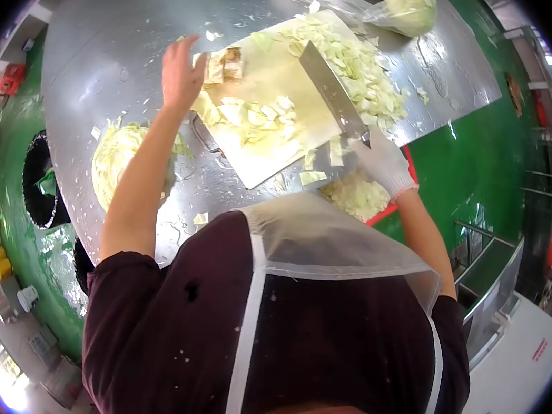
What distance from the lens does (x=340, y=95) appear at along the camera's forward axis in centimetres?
34.2

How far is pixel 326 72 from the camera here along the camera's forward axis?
331mm

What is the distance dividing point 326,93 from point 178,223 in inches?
16.93

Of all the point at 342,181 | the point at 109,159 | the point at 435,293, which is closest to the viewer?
the point at 435,293

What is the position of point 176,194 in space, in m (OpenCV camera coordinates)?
(-0.224, -0.030, 0.440)

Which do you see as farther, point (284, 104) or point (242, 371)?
point (284, 104)

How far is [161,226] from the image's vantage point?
453 mm

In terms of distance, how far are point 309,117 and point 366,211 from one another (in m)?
0.740

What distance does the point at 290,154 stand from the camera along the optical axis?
424 millimetres

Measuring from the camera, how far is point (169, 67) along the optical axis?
0.813ft

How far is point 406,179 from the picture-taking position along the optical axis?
11.52 inches

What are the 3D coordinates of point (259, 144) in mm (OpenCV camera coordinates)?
(-32, -125, 412)

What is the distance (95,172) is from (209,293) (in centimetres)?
45.8

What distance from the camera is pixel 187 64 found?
0.247 meters

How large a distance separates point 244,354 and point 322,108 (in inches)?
17.37

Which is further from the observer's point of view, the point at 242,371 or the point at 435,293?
the point at 435,293

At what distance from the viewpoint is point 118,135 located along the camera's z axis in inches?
14.28

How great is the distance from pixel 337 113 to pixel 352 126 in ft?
0.147

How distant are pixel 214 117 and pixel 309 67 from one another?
0.737 ft

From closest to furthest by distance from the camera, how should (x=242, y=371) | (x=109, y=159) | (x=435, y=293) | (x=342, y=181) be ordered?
(x=242, y=371) < (x=435, y=293) < (x=109, y=159) < (x=342, y=181)

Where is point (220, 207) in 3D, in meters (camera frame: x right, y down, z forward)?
(-0.119, 0.000, 0.448)

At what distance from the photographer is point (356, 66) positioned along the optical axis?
373 mm
